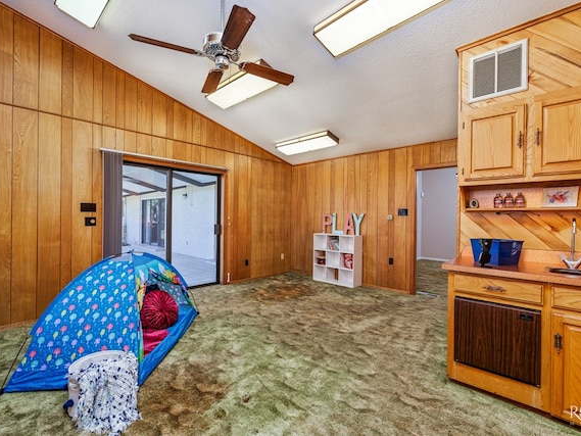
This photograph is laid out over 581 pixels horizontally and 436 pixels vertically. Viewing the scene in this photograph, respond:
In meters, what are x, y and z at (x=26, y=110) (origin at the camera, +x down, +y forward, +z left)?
(-1.21, 3.23, 2.98)

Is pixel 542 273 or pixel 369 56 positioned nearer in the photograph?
pixel 542 273

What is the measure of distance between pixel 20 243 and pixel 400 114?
4.85 meters

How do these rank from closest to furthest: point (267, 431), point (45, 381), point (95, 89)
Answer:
1. point (267, 431)
2. point (45, 381)
3. point (95, 89)

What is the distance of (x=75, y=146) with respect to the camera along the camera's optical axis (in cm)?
354

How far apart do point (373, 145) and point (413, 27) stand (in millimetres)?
2347

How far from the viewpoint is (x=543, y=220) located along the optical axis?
2141 mm

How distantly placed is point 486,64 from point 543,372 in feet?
7.44

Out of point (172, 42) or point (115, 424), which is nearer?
point (115, 424)

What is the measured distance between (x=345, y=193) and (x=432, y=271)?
2939 mm

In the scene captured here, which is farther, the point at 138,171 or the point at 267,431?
the point at 138,171

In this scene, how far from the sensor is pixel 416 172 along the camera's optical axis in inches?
175

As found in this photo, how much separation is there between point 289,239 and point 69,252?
379 centimetres

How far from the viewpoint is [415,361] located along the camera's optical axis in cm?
234

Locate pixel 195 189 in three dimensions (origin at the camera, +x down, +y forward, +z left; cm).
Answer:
(-51, 495, 166)

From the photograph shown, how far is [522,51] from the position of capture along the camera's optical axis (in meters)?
2.08

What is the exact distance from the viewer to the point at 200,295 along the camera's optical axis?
170 inches

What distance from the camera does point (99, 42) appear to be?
3404 millimetres

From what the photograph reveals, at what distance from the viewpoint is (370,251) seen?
4.97 m

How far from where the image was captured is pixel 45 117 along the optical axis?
3347 mm

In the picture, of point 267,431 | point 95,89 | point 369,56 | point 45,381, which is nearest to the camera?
point 267,431

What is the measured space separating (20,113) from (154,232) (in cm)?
209

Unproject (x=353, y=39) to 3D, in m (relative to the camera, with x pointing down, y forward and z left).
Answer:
(-1.63, 2.52, -0.58)
